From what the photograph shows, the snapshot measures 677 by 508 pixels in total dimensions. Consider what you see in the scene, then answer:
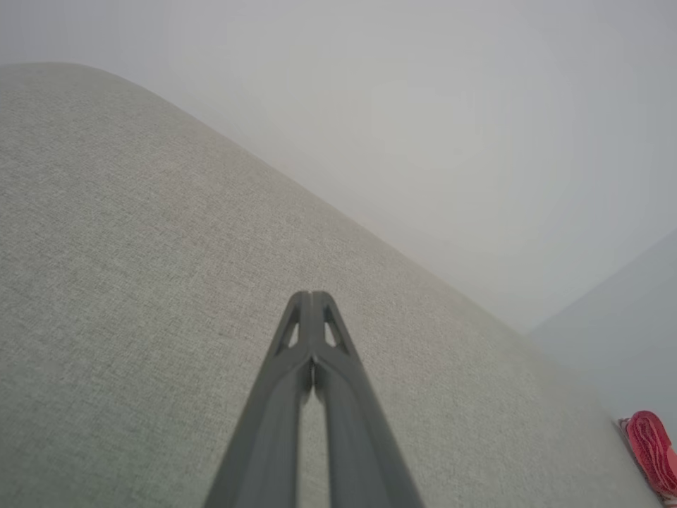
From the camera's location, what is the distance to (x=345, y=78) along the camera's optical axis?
1.922ft

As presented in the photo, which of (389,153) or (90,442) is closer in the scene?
(90,442)

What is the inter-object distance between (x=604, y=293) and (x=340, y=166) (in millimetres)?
680

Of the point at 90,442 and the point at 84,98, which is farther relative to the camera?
the point at 84,98

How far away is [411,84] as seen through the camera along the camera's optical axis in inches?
23.12

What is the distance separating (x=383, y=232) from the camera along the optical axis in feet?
2.379

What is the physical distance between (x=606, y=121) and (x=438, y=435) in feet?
2.052

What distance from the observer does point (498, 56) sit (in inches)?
22.06

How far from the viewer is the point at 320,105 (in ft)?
1.994

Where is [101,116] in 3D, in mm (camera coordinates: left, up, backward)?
(227, 133, -317)

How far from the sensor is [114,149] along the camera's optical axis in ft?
0.940

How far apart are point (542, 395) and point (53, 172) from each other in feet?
1.764

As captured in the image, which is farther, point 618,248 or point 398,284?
point 618,248

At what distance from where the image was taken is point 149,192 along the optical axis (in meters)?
0.270

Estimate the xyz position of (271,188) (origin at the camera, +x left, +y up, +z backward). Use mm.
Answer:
(78, 76, -401)

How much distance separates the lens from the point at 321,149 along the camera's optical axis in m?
0.646

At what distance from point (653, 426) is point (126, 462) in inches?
25.89
